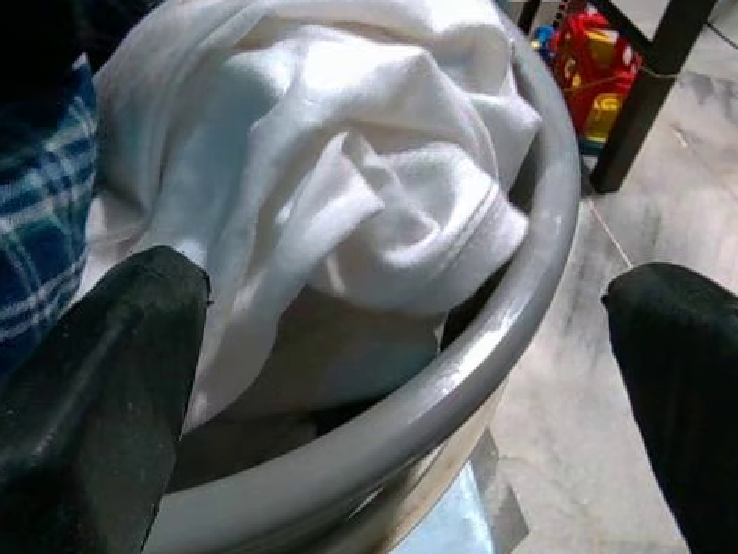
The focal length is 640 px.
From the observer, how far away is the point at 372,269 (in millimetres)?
139

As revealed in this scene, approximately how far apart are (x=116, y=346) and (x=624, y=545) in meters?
0.76

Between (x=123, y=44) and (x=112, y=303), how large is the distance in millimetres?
102

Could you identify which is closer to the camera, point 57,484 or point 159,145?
point 57,484

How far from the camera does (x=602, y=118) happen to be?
104.3cm

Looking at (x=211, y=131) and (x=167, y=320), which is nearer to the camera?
(x=167, y=320)

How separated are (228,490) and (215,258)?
4.7 cm

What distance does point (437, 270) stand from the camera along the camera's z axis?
147 millimetres

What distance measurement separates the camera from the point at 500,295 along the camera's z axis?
0.17 meters

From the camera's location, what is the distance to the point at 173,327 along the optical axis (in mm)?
86

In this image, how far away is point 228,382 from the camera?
5.58 inches

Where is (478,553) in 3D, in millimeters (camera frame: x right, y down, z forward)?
(70, 178, 411)

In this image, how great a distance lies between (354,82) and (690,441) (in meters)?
0.10

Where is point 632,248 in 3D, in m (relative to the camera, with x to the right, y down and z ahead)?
(0.401, -0.043, 0.973)

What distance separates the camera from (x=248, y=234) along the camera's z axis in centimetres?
12.8

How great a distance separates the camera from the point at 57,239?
0.416 feet
